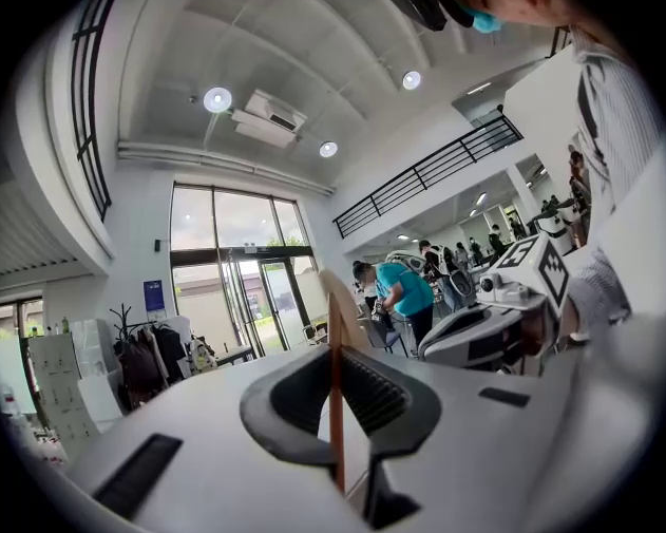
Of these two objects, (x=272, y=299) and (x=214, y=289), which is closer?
(x=214, y=289)

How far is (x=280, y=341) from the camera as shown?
3.25 m

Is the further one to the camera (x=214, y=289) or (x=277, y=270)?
(x=277, y=270)

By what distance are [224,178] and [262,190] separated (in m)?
1.16

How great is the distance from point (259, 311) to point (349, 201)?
4.57 m

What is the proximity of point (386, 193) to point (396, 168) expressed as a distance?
84.2 cm

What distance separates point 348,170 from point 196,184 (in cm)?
477.2

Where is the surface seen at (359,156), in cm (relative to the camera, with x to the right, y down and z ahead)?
(92.6, -383.9, 488.3)

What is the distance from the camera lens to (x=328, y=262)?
485.5 cm

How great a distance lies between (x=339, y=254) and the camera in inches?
211.22

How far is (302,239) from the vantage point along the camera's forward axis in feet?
16.06

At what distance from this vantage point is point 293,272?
4182 mm

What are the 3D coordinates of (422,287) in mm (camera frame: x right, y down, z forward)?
(866, 205, 1418)

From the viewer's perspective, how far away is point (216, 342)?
2.33 meters

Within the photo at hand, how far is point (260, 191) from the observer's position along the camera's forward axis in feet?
13.66

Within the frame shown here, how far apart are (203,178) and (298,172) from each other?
3.18 m

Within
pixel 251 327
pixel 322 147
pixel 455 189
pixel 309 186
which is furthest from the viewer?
pixel 309 186

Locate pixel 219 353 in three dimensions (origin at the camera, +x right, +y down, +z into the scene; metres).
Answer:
(-2.022, 1.547, 2.273)

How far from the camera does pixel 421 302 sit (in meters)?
1.39

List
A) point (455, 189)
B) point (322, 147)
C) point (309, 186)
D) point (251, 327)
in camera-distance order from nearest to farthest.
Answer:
point (251, 327) < point (455, 189) < point (322, 147) < point (309, 186)

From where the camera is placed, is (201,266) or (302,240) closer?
(201,266)

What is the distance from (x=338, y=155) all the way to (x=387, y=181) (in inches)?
89.42

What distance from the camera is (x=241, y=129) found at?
2.67 m
